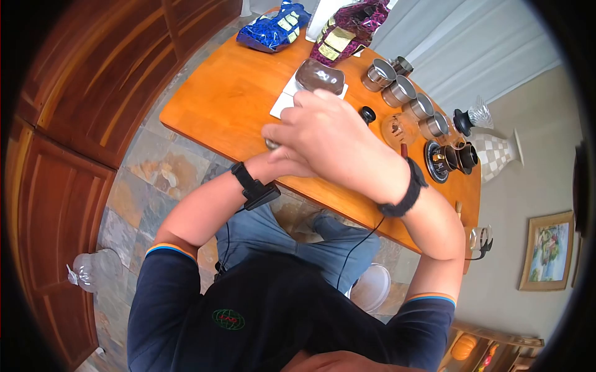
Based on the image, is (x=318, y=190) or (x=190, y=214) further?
(x=318, y=190)

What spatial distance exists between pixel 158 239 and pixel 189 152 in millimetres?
934

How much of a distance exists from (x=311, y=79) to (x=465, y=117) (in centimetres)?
51.4

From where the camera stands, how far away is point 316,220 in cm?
105.8

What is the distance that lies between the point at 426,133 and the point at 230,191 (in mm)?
583

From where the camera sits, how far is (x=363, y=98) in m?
0.473

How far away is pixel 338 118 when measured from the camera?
17.3 centimetres

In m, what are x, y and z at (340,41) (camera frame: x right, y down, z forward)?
(0.104, -0.352, 0.347)

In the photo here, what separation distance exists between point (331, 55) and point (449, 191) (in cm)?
58.2

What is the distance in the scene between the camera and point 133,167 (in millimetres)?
900

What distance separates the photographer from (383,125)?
446 millimetres

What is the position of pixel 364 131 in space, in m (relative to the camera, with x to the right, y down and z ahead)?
(0.069, -0.059, 0.182)

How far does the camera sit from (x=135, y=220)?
870 millimetres

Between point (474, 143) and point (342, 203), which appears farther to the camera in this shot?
point (474, 143)

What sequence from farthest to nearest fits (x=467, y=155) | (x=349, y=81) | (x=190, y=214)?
(x=467, y=155) → (x=349, y=81) → (x=190, y=214)

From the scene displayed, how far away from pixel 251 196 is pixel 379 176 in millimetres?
203

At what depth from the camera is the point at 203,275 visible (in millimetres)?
948

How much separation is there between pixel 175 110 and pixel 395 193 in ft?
1.436

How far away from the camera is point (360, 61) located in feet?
1.617

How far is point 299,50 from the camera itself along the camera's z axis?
0.440 m

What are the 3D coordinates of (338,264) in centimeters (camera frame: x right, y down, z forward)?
(13.1, 24.1, 56.4)

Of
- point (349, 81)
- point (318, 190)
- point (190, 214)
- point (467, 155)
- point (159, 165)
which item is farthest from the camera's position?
point (159, 165)
